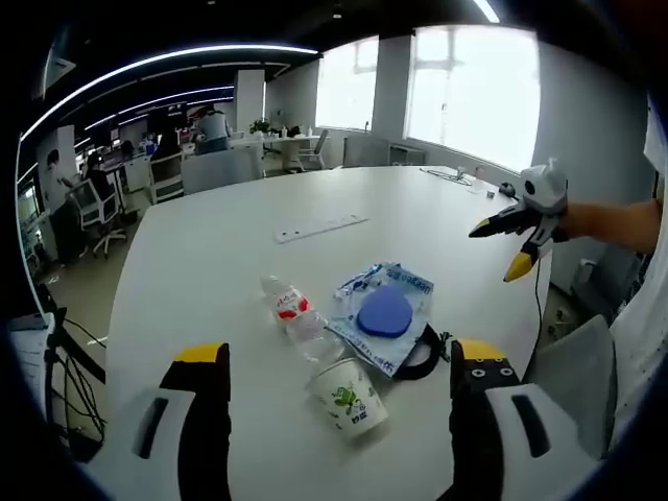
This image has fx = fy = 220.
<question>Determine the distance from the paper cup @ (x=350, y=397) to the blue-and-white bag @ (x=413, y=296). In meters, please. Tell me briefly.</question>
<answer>The distance is about 0.218 metres.</answer>
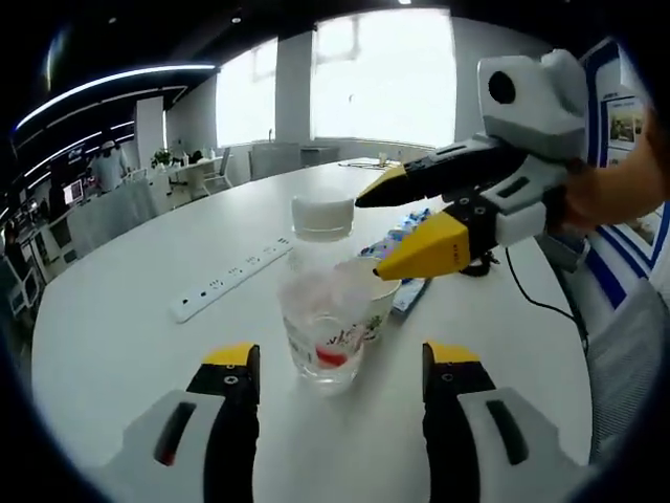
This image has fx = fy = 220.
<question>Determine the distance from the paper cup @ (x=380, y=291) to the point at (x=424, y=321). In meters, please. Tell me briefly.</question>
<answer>The distance is about 0.103 metres.</answer>
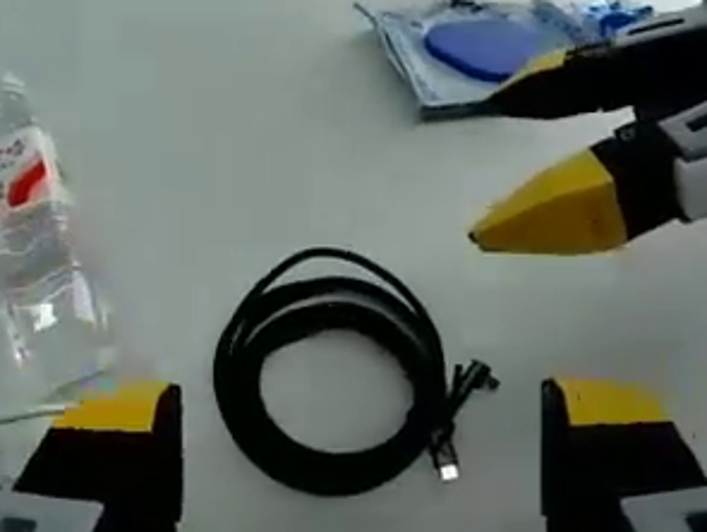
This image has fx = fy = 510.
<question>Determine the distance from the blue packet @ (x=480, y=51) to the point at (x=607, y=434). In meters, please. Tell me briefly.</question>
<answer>The distance is about 0.346 metres.</answer>
